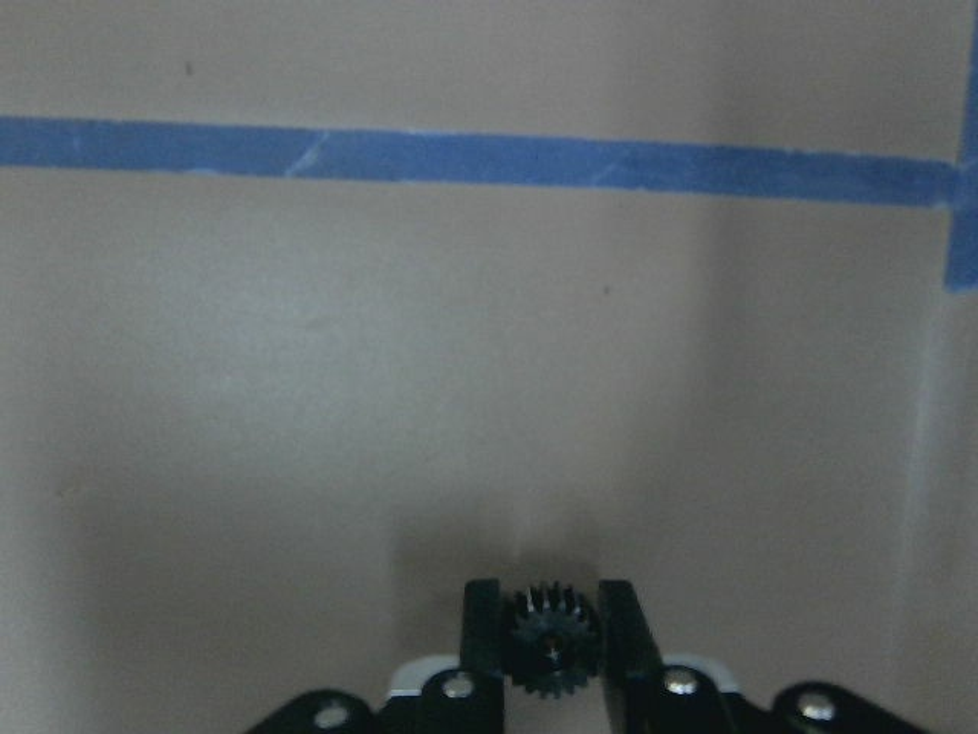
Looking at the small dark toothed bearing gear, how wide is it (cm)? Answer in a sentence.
The true width of the small dark toothed bearing gear is 1.8 centimetres.
